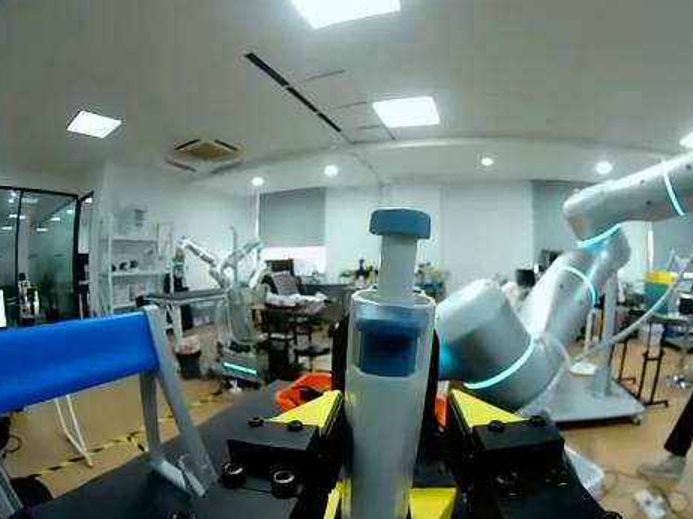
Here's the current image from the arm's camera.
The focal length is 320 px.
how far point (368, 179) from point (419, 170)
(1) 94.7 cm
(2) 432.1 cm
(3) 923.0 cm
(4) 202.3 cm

1

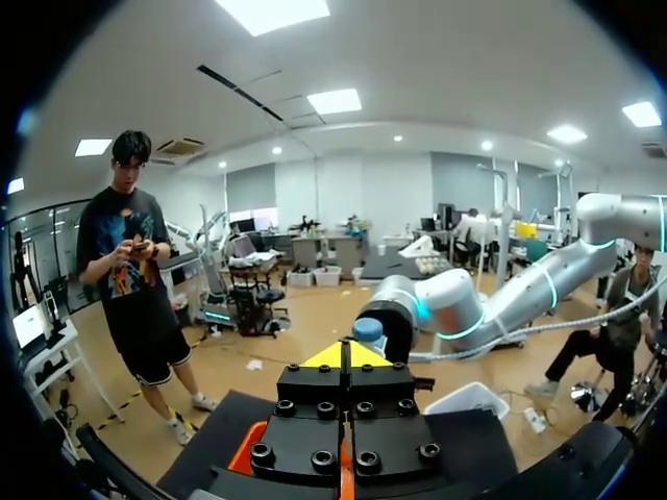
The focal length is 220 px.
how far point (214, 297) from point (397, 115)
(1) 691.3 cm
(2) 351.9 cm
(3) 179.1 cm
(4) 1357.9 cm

2

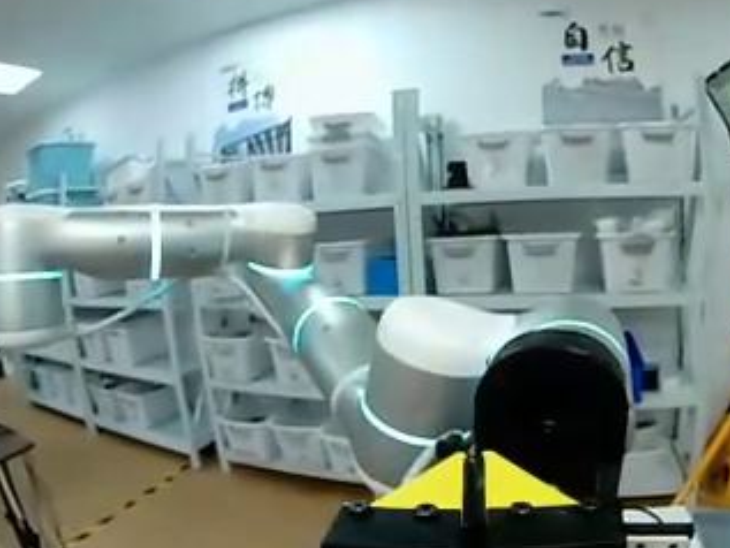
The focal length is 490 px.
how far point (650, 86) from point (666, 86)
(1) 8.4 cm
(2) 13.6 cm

1

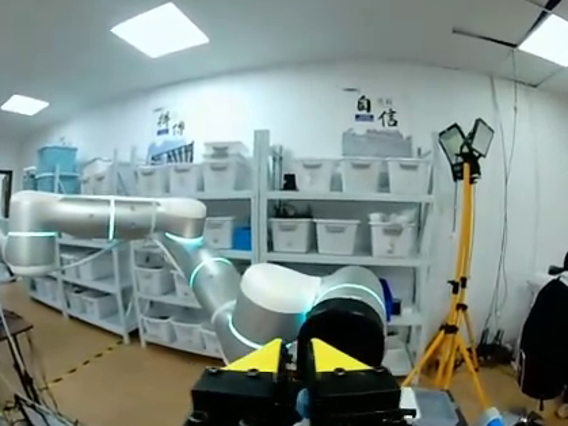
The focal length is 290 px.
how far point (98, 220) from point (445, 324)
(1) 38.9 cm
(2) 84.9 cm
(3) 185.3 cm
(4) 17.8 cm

3

